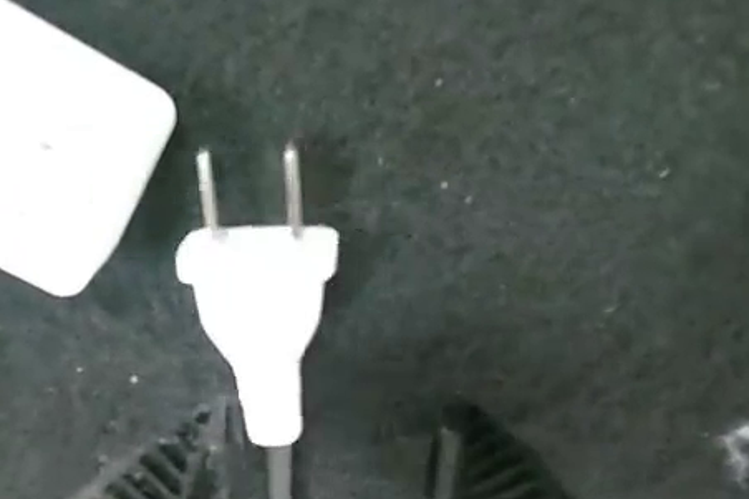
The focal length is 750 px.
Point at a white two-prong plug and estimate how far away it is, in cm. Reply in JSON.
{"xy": [259, 277], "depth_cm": 11.3}
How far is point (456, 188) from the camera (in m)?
0.118
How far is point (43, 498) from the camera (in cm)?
15.3
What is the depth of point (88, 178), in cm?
10.2
